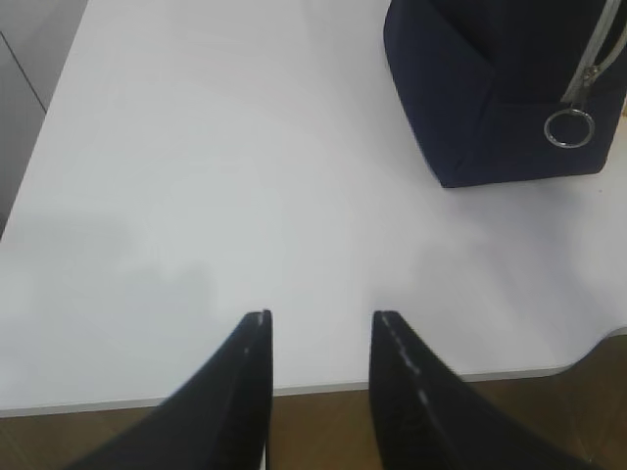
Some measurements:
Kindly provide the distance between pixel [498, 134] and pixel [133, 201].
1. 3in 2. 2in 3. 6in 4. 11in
4. 11in

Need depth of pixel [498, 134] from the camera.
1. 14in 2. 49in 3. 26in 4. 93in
1. 14in

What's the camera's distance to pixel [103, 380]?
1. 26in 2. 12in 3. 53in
2. 12in

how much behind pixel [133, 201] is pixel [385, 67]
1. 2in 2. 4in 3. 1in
2. 4in

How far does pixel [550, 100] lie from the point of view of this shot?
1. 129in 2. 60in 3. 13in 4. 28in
3. 13in

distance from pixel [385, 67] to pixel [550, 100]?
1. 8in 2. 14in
1. 8in

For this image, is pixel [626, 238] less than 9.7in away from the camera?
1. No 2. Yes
1. No

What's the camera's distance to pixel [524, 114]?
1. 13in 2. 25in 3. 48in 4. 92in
1. 13in

